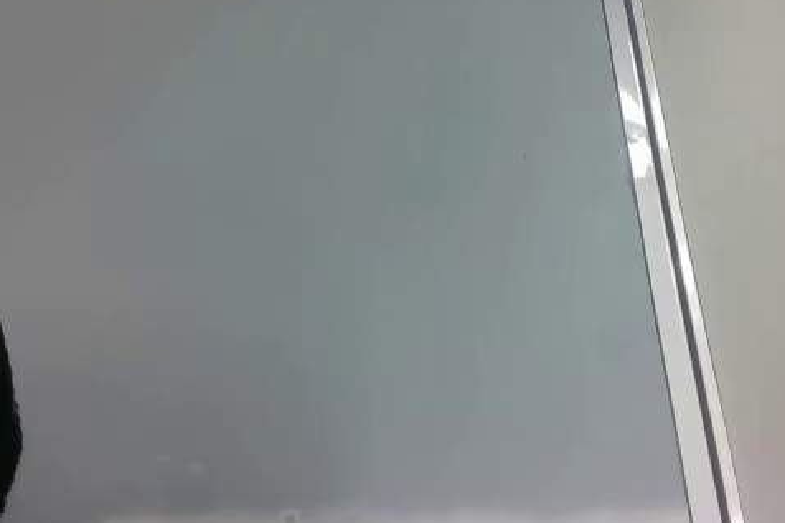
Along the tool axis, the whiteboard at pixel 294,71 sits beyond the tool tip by 0.345 m.
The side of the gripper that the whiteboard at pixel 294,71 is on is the left.
